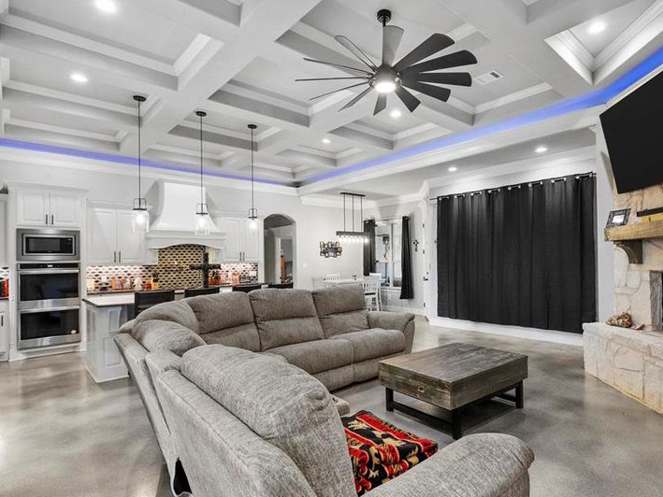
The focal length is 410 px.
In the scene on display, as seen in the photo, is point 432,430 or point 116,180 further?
point 116,180

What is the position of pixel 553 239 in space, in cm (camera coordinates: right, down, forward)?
(315, -12, 557)

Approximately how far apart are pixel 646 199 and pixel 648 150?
20.4 inches

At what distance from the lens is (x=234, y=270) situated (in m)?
7.98

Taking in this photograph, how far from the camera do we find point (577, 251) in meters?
5.30

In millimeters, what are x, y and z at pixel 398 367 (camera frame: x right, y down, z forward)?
(539, 944, 3190)

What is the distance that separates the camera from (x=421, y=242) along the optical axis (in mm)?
8799

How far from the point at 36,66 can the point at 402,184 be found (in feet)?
18.0

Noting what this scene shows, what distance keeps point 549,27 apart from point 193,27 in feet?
8.47

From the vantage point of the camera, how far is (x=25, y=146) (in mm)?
6079

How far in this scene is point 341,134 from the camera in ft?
18.6

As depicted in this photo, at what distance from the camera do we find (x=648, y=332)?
3.58 meters

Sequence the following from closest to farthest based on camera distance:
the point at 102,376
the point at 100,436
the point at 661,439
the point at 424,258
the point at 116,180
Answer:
the point at 661,439 < the point at 100,436 < the point at 102,376 < the point at 116,180 < the point at 424,258

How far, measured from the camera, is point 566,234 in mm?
5421

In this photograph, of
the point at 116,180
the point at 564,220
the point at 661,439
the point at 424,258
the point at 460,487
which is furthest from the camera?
the point at 424,258

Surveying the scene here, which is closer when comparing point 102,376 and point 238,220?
point 102,376

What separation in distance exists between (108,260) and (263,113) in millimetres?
3488

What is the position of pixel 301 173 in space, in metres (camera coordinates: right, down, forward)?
(-0.57, -1.50, 8.31)

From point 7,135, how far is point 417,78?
221 inches

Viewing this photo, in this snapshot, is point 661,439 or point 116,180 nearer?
point 661,439

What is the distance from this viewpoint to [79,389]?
431 centimetres

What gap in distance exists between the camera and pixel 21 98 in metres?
4.71

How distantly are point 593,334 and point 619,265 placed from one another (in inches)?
30.7
